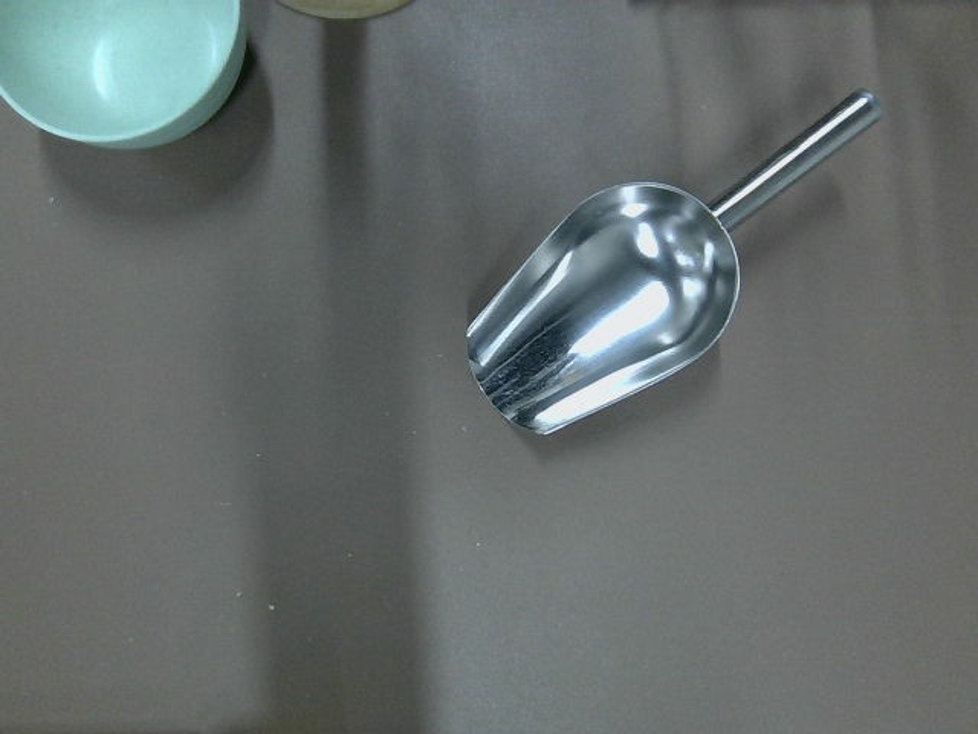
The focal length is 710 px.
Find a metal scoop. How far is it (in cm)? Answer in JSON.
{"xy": [627, 294], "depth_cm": 37.0}
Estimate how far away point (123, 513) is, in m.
0.389
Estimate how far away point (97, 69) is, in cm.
39.8
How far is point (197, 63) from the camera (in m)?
0.399
